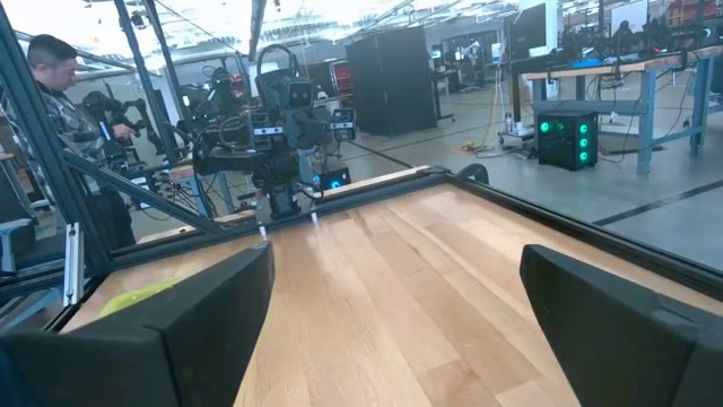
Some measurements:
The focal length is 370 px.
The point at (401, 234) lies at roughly 61 centimeters from the camera.
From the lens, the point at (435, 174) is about 85 centimeters away.
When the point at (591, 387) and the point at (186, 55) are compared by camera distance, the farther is the point at (186, 55).
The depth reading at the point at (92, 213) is 66 centimeters.
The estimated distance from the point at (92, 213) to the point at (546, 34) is 406 centimeters.
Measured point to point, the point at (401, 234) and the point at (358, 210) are 17 centimeters apart.
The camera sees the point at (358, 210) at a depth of 76 centimeters.
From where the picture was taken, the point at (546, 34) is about 356 centimeters away.
